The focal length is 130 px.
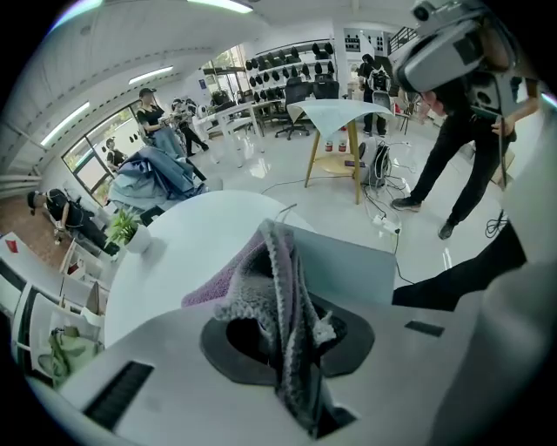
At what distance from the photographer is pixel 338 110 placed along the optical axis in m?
0.456

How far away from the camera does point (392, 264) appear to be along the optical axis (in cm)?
10.3

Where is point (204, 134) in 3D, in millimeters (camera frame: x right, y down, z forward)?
(-1194, -1386, 1669)

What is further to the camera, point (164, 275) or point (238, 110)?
point (238, 110)

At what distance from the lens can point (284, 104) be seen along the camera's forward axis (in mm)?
2168

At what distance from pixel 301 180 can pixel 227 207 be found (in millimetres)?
1208

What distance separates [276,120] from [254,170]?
2.482 m

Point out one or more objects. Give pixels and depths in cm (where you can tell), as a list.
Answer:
- notebook (361, 260): 11.4 cm
- cloth (280, 288)

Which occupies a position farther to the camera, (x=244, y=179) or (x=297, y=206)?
(x=244, y=179)

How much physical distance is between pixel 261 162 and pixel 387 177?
1575 millimetres

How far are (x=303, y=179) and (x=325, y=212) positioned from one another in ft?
1.648

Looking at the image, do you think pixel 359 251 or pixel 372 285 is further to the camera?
pixel 359 251

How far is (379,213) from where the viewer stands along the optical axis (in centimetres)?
89.4

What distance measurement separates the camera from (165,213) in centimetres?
26.0

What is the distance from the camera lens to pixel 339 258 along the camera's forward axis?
121 millimetres

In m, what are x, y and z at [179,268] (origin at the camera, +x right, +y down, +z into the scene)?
(-0.151, 0.069, 0.162)

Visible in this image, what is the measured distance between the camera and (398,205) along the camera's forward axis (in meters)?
0.887

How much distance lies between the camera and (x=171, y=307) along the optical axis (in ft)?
0.417
